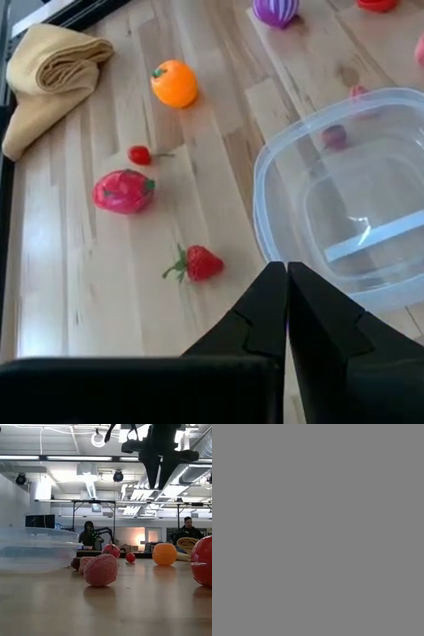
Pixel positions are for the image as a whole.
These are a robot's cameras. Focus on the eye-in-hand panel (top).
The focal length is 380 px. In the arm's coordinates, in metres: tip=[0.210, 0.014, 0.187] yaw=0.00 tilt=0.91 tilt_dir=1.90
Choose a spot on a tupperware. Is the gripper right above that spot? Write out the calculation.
Tupperware: at (378, 199)
Going straight down, the gripper lands at: (379, 363)
Gap right in the picture ≈ 0.019 m
Gap up in the picture ≈ 0.130 m
Picture right, in the arm's axes = (cos(yaw), sin(yaw)) = (cos(0.00), sin(0.00)) = (1.000, 0.000)
Picture up, in the arm's axes = (-sin(yaw), cos(yaw)) = (0.000, 1.000)
Move = gap right × picture right + gap up × picture up = 0.019 × (1.000, 0.000) + 0.130 × (0.000, 1.000) = (0.019, 0.130) m
Goal = tip + move = (0.210, 0.014) + (0.019, 0.130) = (0.229, 0.144) m
Length of the move = √(0.019² + 0.130²) = 0.131 m
Lined up (within 0.02 m)? 0.131 ≥ 0.02, so no
